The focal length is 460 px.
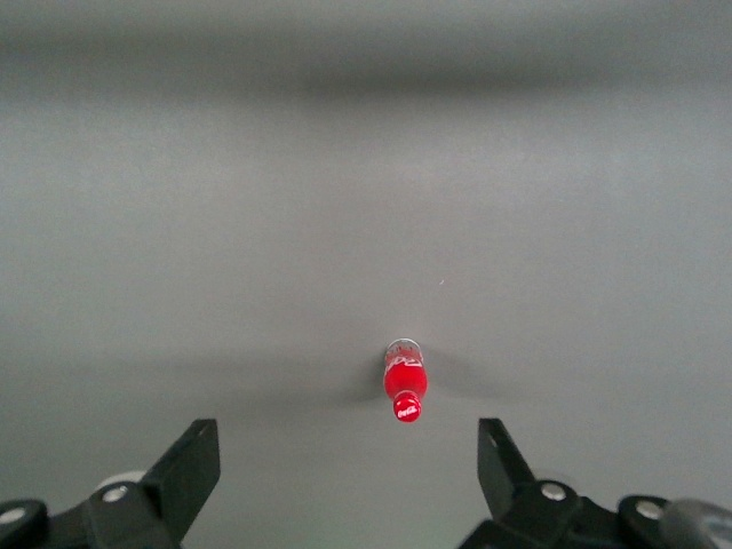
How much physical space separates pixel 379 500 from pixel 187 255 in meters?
0.450

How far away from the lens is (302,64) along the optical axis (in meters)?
0.580

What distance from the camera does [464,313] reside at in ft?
2.055

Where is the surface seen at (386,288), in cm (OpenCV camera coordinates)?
(1.8, 2.4, 62.3)

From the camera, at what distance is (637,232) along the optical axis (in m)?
0.601

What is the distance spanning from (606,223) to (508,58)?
24.8cm

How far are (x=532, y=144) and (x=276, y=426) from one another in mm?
524

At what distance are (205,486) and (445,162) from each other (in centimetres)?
52.8

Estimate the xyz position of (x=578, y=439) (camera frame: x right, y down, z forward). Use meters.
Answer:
(0.294, 0.242, 0.655)

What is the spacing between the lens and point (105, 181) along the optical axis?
61.0 centimetres

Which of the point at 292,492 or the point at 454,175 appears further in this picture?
the point at 292,492

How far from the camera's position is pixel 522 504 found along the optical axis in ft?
0.318

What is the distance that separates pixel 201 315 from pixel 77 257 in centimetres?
18.5

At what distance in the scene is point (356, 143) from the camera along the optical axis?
59.5cm

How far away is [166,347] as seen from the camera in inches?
25.31

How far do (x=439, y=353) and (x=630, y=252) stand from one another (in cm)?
28.7

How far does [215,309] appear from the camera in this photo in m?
0.631

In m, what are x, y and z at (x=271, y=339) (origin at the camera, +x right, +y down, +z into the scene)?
(-0.142, 0.095, 0.635)

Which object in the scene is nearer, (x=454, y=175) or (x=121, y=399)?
(x=454, y=175)

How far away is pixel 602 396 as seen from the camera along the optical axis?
0.641m

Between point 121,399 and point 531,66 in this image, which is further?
point 121,399
